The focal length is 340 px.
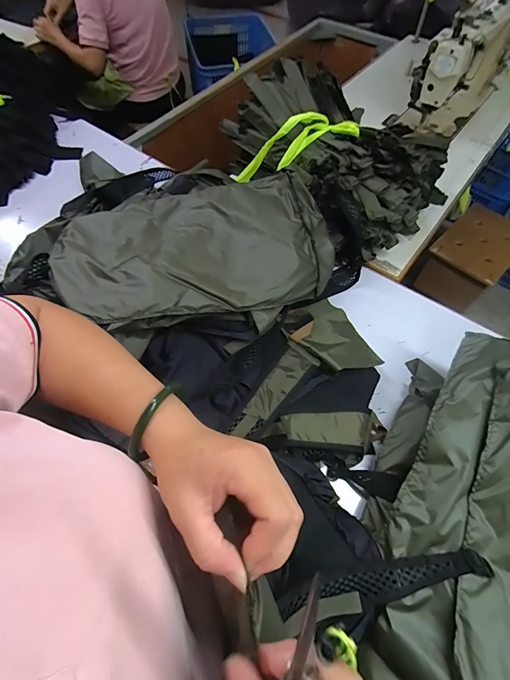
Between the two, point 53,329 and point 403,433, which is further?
point 403,433

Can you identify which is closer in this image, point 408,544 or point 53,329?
point 53,329

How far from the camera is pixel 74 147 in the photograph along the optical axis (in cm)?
97.2

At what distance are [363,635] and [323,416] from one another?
27.2 cm

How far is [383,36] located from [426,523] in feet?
5.900

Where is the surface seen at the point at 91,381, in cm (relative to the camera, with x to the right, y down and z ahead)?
(-13.6, 3.5, 28.5)

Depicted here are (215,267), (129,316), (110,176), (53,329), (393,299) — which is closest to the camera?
(53,329)

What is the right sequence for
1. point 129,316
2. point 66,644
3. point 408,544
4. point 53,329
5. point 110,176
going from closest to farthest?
point 66,644
point 53,329
point 408,544
point 129,316
point 110,176

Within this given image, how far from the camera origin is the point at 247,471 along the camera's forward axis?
0.690 ft

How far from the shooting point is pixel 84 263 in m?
0.544

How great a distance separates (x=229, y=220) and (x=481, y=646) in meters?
0.689

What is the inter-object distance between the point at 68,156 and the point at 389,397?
3.404 ft

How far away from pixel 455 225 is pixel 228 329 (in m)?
1.121

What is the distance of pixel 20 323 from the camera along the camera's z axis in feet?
0.918

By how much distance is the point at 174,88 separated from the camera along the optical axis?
1.529 m

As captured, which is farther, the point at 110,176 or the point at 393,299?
the point at 110,176

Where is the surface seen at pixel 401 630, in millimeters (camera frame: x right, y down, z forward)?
(173, 344, 405)

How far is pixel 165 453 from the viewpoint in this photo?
0.779ft

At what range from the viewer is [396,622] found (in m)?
0.406

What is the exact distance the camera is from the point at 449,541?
1.418 feet

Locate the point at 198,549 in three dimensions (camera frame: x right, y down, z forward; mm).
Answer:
(-34, 128, 209)

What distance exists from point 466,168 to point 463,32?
1.005ft

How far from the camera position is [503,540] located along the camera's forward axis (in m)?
0.426
